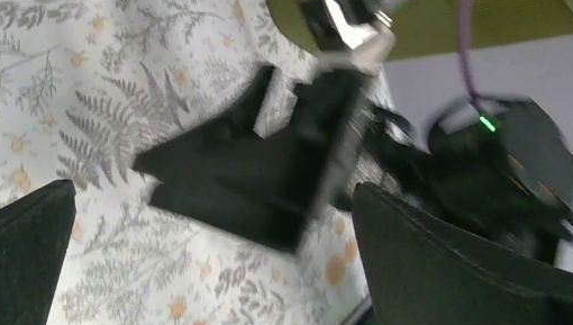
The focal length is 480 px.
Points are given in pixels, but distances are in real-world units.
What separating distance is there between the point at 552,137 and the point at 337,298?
1.344 feet

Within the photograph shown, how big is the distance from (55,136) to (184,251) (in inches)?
6.57

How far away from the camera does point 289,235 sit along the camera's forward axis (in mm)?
249

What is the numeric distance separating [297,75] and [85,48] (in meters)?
0.279

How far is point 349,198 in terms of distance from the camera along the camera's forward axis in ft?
1.012

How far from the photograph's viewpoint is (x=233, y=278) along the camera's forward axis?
51.0cm

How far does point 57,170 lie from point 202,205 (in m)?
0.199

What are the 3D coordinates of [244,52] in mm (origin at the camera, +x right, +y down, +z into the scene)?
(-49, -125, 539)

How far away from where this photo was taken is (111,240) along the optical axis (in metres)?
0.408

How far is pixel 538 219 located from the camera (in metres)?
0.291

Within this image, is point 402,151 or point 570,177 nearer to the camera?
point 570,177

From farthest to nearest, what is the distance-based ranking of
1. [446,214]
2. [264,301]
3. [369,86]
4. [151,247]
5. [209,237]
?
[264,301] → [209,237] → [151,247] → [446,214] → [369,86]

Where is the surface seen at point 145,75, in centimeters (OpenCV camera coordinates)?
(-13.4, -8.2, 44.1)

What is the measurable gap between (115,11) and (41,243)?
355 millimetres

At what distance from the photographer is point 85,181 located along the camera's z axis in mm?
392

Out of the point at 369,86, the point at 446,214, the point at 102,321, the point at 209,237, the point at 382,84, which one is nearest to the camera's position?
the point at 369,86

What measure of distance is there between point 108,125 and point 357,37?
23.4cm

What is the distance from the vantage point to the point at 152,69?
44.5 cm

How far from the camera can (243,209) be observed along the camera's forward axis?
0.807ft

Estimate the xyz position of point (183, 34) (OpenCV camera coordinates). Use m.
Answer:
(-0.105, -0.130, 0.476)

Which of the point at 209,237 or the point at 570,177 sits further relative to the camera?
the point at 209,237

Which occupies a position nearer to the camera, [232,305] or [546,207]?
[546,207]

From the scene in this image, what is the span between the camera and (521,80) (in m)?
0.708
